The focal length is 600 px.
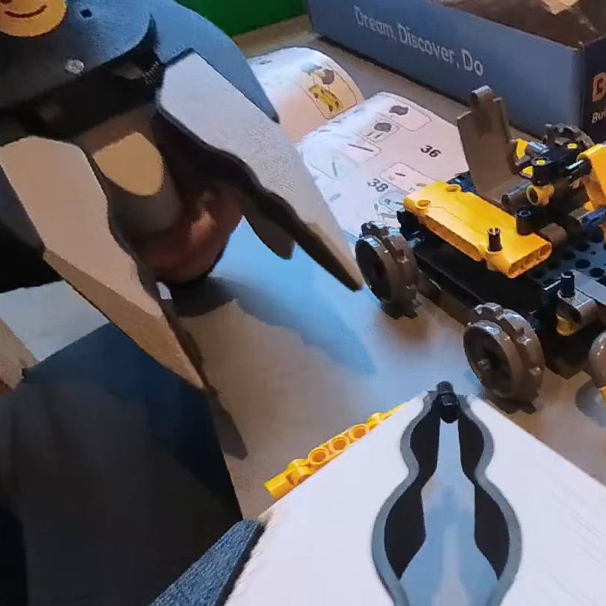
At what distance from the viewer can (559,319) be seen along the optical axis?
0.215m

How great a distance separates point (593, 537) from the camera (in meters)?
0.078

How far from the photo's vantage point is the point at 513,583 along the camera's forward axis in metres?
0.072

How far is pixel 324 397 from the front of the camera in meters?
0.261

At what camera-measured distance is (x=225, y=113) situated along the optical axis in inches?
9.79

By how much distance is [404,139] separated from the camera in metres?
0.405

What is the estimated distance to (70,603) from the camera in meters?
0.305
